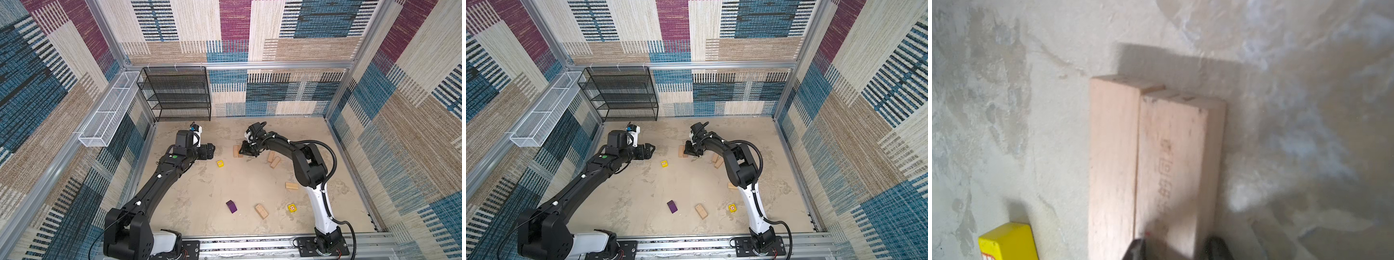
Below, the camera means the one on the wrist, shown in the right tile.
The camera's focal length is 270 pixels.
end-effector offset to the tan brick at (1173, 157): left 0.1cm / up 3.5cm / forward 0.7cm
